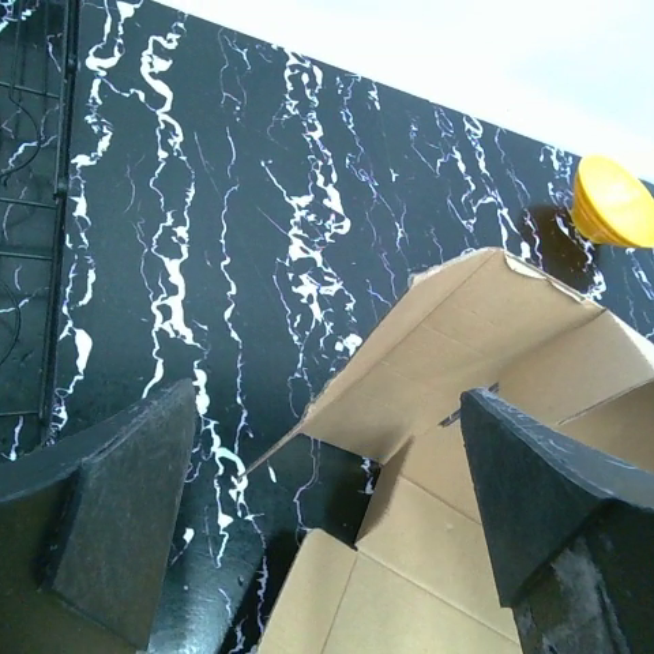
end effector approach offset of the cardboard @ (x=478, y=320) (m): 0.085
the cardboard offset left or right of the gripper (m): right: 0.068
